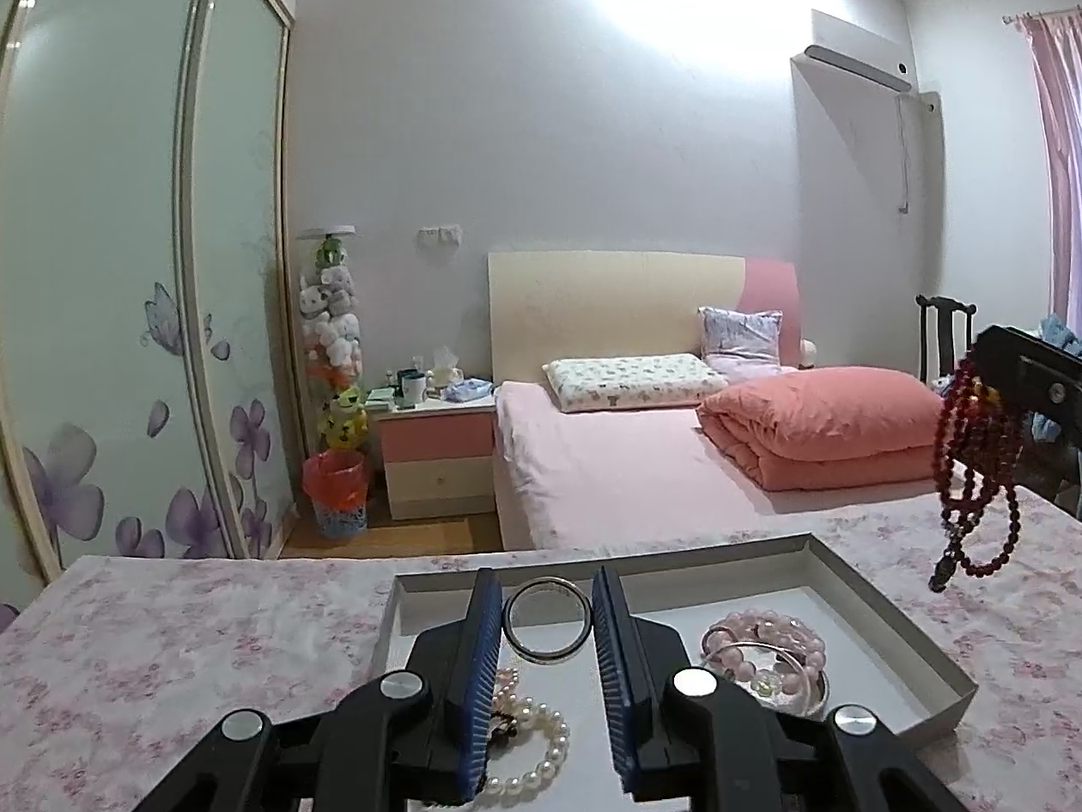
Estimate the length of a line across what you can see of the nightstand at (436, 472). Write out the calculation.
Real size ≈ 46.8 cm
Edges: (430, 399), (441, 516)
Size in pixels = √((441 − 430)² + (516 − 399)²) = 118 px
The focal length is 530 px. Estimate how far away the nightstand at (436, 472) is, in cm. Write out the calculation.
Distance = focal length × real size ÷ size in pixels = 530 × 46.8 ÷ 118 = 210.2 cm
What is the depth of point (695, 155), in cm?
212.0
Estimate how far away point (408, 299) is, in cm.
214.0
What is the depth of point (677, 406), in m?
1.936
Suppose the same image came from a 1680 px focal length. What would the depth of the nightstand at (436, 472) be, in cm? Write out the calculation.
Distance = focal length × real size ÷ size in pixels = 1680 × 46.8 ÷ 118 = 666.3 cm
